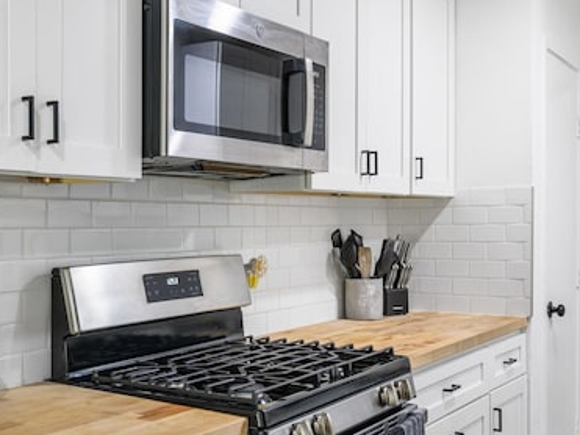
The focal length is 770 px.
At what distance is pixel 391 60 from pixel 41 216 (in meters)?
1.56

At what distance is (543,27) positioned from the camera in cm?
342

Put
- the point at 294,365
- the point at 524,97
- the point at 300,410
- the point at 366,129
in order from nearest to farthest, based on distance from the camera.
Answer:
1. the point at 300,410
2. the point at 294,365
3. the point at 366,129
4. the point at 524,97

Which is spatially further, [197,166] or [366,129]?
[366,129]

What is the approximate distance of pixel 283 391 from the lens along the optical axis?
70.6 inches

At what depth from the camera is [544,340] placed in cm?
341

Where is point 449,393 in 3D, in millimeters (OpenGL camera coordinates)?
(529, -586, -2610)

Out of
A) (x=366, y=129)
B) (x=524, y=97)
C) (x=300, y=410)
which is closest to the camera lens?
(x=300, y=410)

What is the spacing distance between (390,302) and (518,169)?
78cm

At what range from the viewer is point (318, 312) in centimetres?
309

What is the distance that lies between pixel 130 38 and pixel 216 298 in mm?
908

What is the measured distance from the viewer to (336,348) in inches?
95.6

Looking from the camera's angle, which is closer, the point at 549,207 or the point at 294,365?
the point at 294,365

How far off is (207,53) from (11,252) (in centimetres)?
70

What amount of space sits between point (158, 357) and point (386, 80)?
1401 mm

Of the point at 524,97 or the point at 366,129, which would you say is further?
the point at 524,97

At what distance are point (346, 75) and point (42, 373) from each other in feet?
4.66

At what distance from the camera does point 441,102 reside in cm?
336

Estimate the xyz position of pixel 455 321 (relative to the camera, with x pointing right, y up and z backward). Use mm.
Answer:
(670, -422, -3179)

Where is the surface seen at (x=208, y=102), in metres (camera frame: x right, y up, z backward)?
(-0.21, 0.29, -1.95)

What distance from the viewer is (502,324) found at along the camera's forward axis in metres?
3.10

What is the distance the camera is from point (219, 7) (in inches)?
78.0

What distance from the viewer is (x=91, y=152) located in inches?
66.8
